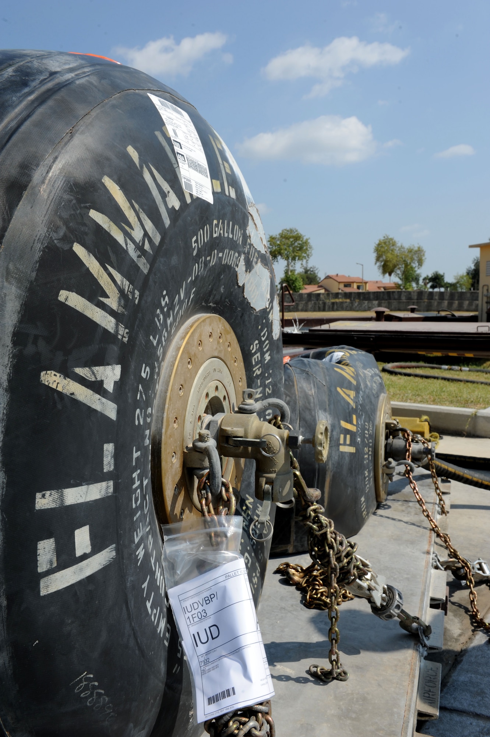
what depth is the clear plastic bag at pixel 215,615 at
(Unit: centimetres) 134.2 centimetres.
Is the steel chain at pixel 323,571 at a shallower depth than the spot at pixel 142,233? No.
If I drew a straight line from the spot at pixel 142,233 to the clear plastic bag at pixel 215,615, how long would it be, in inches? 23.8 inches.
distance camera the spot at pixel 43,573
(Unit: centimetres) 108.8 centimetres.
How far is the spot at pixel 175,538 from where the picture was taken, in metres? 1.391 metres.
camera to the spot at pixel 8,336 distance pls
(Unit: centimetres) 105.6 centimetres.
